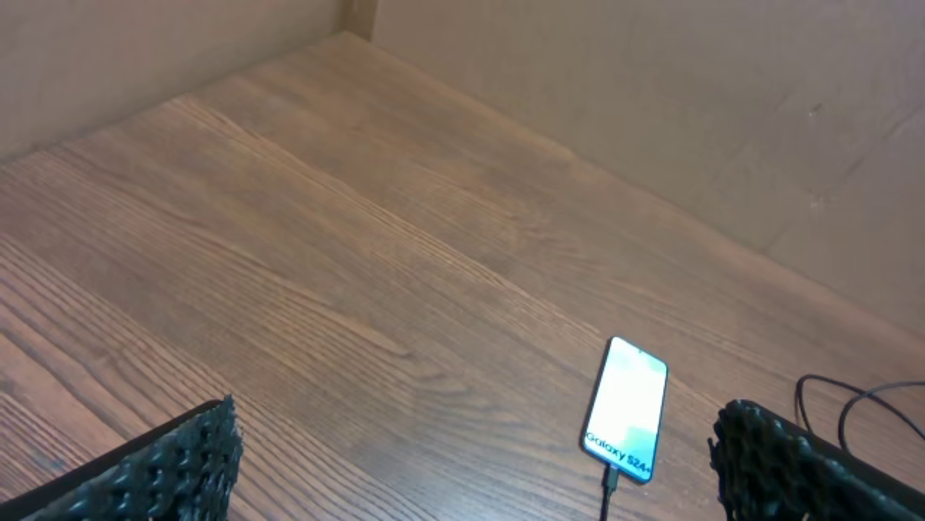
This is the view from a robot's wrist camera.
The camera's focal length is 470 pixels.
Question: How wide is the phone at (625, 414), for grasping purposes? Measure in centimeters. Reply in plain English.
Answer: The phone at (625, 414) is roughly 7.7 cm across.

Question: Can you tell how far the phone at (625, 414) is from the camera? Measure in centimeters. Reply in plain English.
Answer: The camera is separated from the phone at (625, 414) by 49.5 cm.

